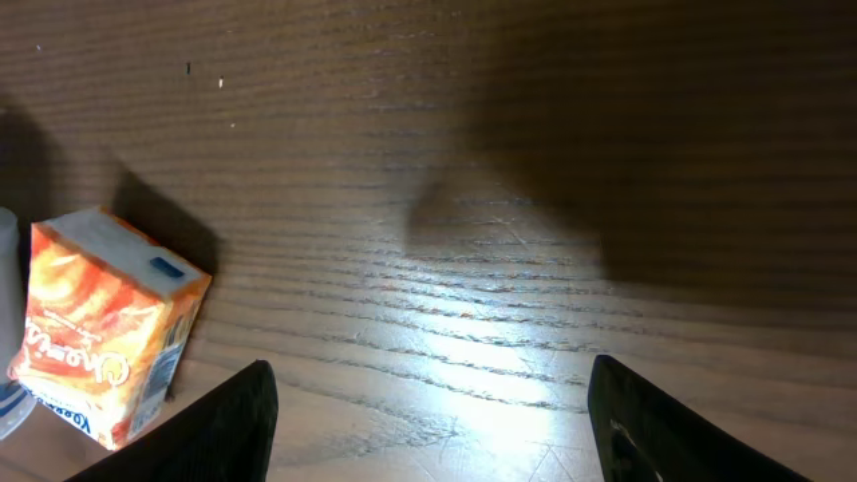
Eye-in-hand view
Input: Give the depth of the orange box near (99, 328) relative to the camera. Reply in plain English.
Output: Looking through the camera, the orange box near (99, 328) is about 13.7 centimeters away.
